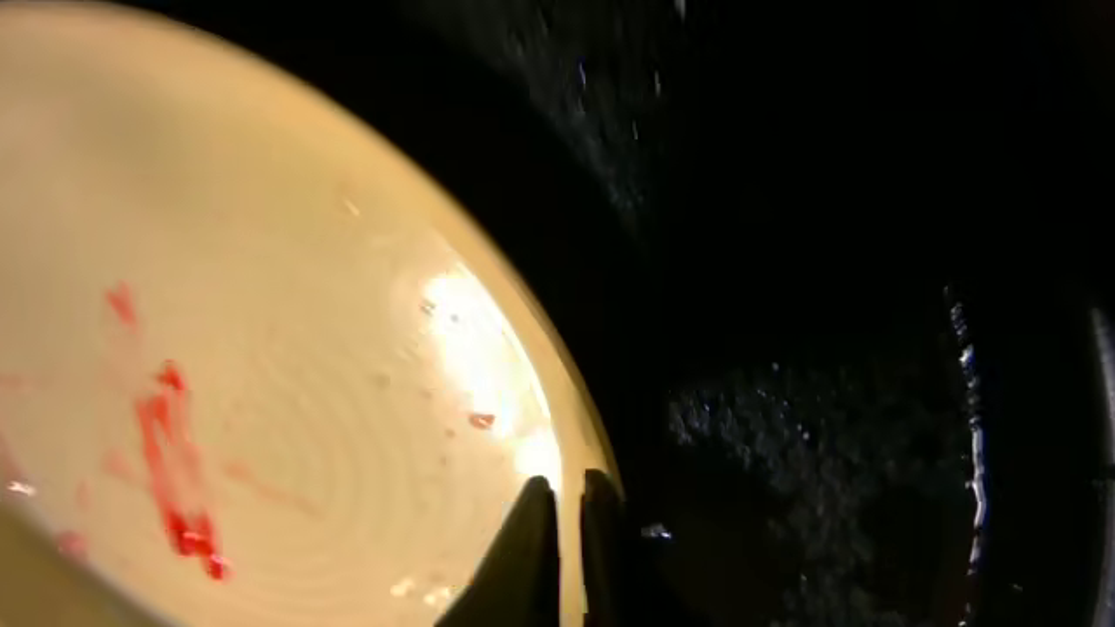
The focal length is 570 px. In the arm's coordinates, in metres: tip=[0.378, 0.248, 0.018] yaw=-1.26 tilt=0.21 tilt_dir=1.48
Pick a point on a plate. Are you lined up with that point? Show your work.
Plate: pixel (291, 389)
Going straight down, the gripper lands at: (571, 454)
Gap right in the picture ≈ -0.065 m
Gap up in the picture ≈ 0.005 m
Picture right, in the arm's axes = (cos(yaw), sin(yaw)) = (cos(-1.26), sin(-1.26)) = (0.306, -0.952)
Picture up, in the arm's axes = (-sin(yaw), cos(yaw)) = (0.952, 0.306)
Move = gap right × picture right + gap up × picture up = -0.065 × (0.306, -0.952) + 0.005 × (0.952, 0.306) = (-0.015, 0.063) m
New position = tip + move = (0.378, 0.248) + (-0.015, 0.063) = (0.363, 0.311) m
Distance to move = √((-0.015)² + 0.063²) = 0.065 m
Lined up (within 0.02 m)? 0.065 ≥ 0.02, so no
